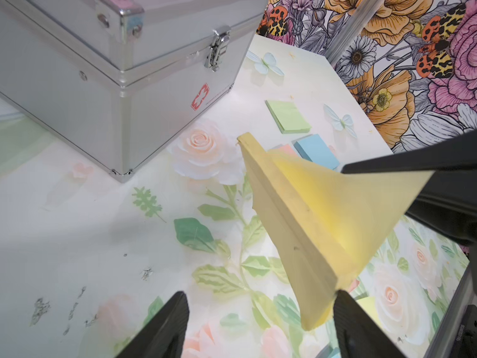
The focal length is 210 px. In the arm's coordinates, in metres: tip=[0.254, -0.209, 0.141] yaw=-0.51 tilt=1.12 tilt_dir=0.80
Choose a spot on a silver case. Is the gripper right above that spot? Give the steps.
Silver case: pixel (117, 112)
Going straight down, the gripper lands at: (194, 320)
Error right in the picture ≈ -0.097 m
Error up in the picture ≈ 0.115 m
Picture right, in the arm's axes = (cos(yaw), sin(yaw)) = (cos(-0.51), sin(-0.51)) = (0.873, -0.488)
Picture up, in the arm's axes = (-sin(yaw), cos(yaw)) = (0.488, 0.873)
Move = error right * picture right + error up * picture up = -0.097 * (0.873, -0.488) + 0.115 * (0.488, 0.873) = (-0.029, 0.148) m
Target = tip + move = (0.254, -0.209) + (-0.029, 0.148) = (0.225, -0.061) m
Distance to move = sqrt((-0.029)^2 + 0.148^2) = 0.151 m
Lined up (within 0.02 m)? 0.151 >= 0.02, so no
